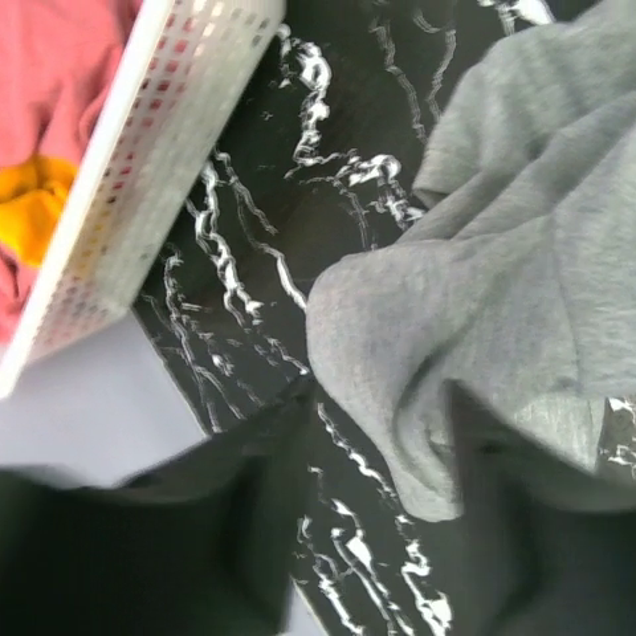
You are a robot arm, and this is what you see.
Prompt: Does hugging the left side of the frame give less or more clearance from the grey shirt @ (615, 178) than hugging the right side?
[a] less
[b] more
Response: b

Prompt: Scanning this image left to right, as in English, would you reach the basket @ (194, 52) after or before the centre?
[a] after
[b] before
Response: b

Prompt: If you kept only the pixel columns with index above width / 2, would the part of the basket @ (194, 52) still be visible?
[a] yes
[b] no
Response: b

